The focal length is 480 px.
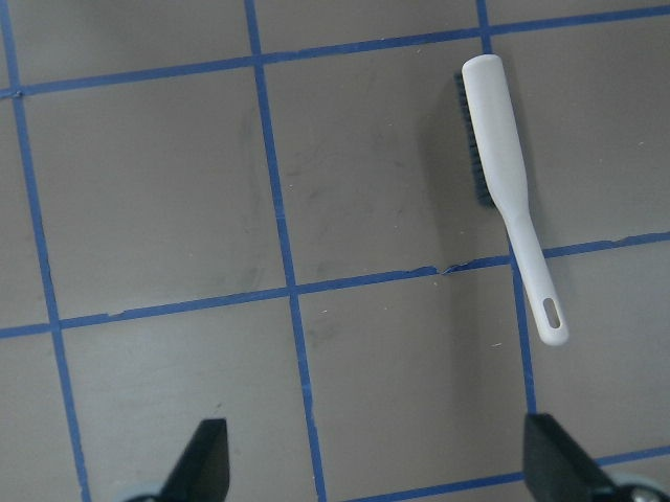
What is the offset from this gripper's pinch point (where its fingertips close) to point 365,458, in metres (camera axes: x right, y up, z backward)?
(0.016, -0.167, -0.360)

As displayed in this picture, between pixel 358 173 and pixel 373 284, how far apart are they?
11.8 cm

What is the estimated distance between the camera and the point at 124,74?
1.592 ft

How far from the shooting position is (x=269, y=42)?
490 millimetres

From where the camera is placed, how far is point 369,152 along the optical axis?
50.1 cm

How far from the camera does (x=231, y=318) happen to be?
0.51 meters

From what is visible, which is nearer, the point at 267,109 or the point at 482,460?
the point at 267,109

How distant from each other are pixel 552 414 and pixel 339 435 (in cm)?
23.3

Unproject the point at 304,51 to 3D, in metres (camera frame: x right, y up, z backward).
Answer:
(-0.038, 0.200, -0.492)

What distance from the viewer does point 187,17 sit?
48.5 cm

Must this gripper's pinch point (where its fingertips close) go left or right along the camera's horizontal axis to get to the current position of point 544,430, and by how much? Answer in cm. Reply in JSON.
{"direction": "right", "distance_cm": 4.5}

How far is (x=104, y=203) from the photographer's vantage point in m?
0.49

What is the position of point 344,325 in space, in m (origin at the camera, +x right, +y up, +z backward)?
(0.004, -0.082, -0.511)

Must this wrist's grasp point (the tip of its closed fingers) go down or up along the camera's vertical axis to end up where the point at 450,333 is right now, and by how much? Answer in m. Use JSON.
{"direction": "down", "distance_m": 0.031}

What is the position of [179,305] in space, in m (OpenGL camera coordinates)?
(-0.168, -0.060, -0.501)

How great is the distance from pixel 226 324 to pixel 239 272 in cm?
5.6

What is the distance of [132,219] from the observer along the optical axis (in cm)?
49.4

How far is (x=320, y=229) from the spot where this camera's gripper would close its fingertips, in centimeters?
35.5

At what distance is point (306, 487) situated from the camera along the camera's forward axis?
518 millimetres

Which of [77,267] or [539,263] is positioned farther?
[77,267]

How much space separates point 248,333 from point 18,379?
242mm

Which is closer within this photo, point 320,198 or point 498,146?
point 498,146

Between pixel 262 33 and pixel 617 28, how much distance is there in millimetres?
371

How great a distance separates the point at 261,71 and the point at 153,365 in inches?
12.72

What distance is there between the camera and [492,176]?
1.504 ft
